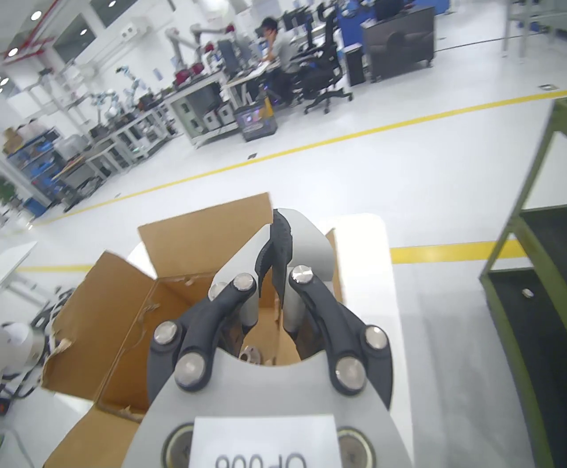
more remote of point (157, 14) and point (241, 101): Point (157, 14)
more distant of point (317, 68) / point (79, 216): Point (79, 216)
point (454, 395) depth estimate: 66 centimeters
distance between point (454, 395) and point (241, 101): 351 centimeters
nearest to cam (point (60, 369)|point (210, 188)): Point (60, 369)
